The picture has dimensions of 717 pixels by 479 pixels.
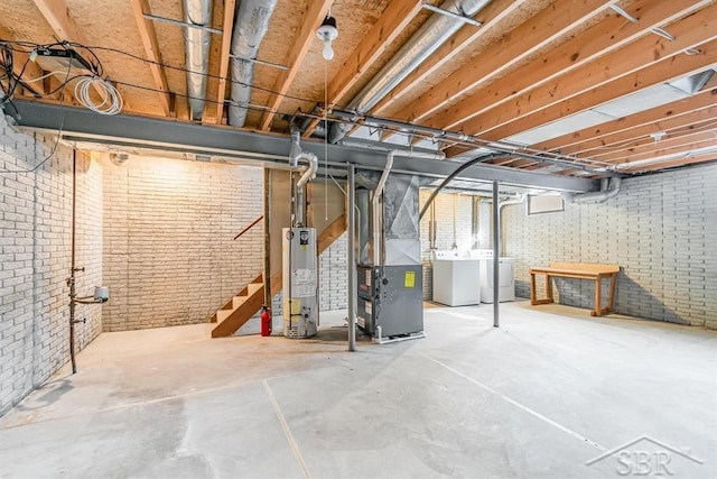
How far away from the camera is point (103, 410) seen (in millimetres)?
2562

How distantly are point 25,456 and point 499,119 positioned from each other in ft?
15.3

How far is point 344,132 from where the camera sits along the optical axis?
3.60 m

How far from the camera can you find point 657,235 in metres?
5.64

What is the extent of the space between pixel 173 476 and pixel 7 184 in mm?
2566

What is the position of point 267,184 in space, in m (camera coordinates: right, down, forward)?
(-1.40, -0.84, 4.98)

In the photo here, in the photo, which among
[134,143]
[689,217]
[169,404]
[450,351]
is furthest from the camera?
[689,217]

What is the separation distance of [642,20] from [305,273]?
399 centimetres

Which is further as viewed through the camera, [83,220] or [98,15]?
[83,220]

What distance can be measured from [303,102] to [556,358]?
3.95 metres

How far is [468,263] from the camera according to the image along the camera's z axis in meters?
6.90

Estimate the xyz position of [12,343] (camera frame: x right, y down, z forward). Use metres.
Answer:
(-2.78, 0.84, 2.61)

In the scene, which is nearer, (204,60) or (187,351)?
(204,60)

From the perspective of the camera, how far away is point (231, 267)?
5.70m

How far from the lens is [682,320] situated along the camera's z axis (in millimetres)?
5340

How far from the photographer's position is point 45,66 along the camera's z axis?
2703mm

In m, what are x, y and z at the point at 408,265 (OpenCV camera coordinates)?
(0.69, 0.36, 4.52)

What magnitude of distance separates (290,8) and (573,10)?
167cm

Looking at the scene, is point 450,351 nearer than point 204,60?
No

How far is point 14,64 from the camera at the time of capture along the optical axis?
2.58 m

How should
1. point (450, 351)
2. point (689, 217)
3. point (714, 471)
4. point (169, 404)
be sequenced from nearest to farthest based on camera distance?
point (714, 471) < point (169, 404) < point (450, 351) < point (689, 217)

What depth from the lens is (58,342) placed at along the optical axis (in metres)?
3.40

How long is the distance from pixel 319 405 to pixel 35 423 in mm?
2059
